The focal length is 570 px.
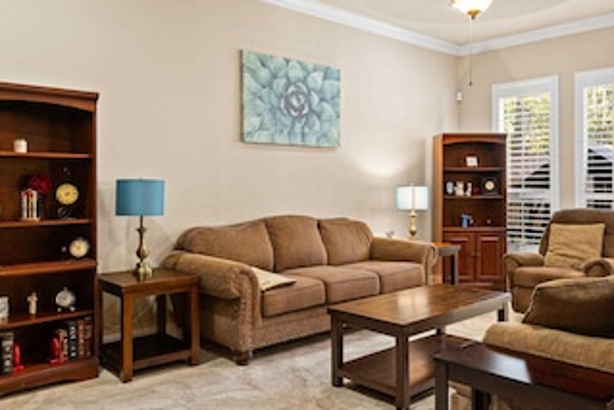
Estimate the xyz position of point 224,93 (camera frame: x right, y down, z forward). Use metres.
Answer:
(-0.70, -0.95, 4.82)

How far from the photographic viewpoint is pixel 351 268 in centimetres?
492

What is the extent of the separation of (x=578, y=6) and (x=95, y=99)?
14.9 ft

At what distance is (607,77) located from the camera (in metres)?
5.77

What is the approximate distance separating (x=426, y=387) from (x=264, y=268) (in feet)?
6.04

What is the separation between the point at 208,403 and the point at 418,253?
2559 mm

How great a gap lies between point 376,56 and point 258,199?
2.20m

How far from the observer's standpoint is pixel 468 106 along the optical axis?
23.1ft

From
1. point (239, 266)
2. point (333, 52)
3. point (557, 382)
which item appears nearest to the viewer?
point (557, 382)

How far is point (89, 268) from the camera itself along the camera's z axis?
3652 millimetres

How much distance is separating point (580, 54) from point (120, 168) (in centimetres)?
484

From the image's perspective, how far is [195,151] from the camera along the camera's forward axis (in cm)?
465

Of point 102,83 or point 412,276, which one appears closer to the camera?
point 102,83

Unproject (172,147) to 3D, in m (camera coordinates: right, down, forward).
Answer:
(-1.06, -0.46, 4.50)

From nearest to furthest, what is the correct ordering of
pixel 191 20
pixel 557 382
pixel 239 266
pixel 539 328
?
1. pixel 557 382
2. pixel 539 328
3. pixel 239 266
4. pixel 191 20

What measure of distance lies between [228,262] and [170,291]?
16.6 inches

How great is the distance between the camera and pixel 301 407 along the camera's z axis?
3.21 meters

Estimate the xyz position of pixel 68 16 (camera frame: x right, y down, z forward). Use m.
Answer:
(-1.64, -1.31, 3.92)

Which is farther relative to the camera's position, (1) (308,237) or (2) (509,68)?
(2) (509,68)

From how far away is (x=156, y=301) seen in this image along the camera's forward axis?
440 cm

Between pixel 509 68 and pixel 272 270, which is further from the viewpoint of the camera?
pixel 509 68

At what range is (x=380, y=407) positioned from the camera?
3206 mm

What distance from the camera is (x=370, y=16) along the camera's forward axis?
5811 mm
